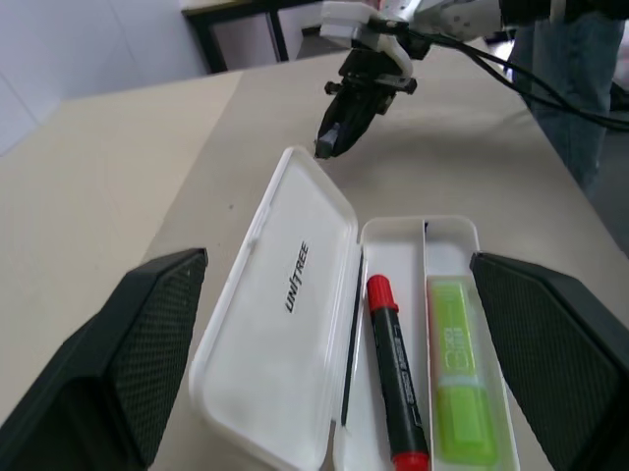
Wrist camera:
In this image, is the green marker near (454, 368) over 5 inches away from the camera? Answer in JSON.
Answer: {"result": true}
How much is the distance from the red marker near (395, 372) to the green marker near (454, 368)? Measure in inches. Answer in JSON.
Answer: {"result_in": 1.4}
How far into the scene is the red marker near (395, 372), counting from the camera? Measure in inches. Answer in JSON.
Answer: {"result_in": 8.6}
